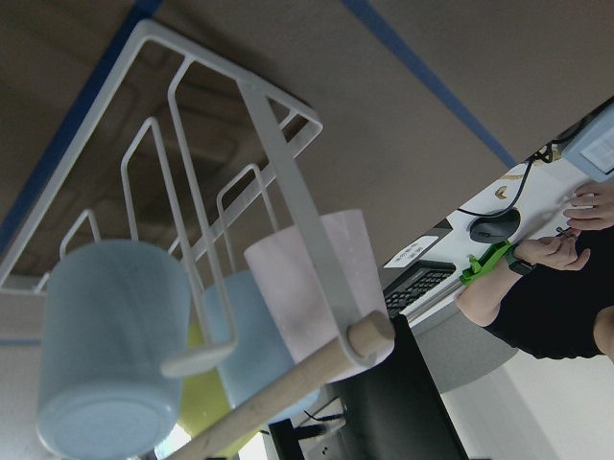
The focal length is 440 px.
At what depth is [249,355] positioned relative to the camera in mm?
272

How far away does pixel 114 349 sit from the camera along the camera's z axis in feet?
0.615

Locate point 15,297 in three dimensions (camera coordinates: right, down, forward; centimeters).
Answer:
(-23.4, 5.5, 35.5)

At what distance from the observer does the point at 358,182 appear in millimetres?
396

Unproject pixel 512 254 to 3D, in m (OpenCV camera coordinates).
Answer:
(0.457, 0.058, 0.992)

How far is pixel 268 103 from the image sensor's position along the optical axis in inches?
10.06

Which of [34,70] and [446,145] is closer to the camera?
[34,70]

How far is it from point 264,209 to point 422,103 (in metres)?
0.153

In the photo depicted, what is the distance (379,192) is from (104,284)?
10.80 inches

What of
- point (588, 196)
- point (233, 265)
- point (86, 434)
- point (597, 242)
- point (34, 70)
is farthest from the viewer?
point (597, 242)

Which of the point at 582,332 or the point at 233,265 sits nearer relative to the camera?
the point at 233,265

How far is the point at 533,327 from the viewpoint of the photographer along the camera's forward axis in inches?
46.21

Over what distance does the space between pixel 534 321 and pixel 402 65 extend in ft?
3.549

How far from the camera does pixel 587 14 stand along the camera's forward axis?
0.323 m

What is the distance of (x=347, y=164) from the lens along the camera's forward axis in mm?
368

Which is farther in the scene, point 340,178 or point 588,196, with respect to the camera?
point 588,196

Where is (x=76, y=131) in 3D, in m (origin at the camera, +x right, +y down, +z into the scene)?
(-0.132, -0.055, 0.252)

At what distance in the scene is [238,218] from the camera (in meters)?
0.376

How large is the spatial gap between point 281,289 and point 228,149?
0.117m

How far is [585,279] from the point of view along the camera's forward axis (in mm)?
1129

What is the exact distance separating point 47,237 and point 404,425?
51.3cm

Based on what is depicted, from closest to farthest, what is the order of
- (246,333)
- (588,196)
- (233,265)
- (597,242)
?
(246,333)
(233,265)
(588,196)
(597,242)

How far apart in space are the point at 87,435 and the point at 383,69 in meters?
0.266
